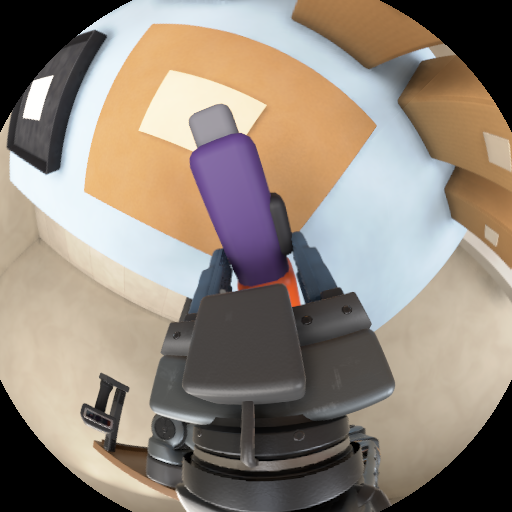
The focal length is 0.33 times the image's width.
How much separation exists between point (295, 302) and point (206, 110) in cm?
18.8

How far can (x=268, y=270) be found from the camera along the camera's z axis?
147 millimetres

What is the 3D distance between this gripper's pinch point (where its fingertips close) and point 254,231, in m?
0.034

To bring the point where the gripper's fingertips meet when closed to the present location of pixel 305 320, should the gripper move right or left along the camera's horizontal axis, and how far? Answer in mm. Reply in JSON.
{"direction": "right", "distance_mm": 17}

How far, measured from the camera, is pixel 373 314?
51.2 cm

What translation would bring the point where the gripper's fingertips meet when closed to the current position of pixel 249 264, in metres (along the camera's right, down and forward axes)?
(-0.009, 0.010, -0.014)

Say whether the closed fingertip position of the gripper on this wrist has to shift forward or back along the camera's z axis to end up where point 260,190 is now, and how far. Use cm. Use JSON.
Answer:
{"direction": "back", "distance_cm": 4.4}

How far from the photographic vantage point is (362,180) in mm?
256

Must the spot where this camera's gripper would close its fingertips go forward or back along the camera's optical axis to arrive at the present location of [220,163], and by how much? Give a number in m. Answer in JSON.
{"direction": "back", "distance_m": 0.057}

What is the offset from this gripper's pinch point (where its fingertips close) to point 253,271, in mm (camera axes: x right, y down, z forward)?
(-5, 16, -11)

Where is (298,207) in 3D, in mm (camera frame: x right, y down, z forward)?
(75, -85, 286)

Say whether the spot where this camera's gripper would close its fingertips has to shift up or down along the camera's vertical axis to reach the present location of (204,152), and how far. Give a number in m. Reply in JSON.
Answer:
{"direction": "up", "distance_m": 0.067}

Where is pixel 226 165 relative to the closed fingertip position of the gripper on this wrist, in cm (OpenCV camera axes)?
(-2.3, -5.8, -5.6)

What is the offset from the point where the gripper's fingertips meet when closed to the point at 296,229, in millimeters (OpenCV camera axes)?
(72, -46, 152)

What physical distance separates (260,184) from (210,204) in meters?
0.039

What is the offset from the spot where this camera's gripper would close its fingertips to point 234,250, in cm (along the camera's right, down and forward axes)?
(-2.1, -0.1, -2.1)

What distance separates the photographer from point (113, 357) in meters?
1.039

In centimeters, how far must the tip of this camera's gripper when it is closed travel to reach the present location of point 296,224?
17.2

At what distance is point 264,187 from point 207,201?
4.3 cm

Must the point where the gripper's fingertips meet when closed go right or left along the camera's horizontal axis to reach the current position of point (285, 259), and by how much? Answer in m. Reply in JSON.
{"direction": "right", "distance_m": 0.023}
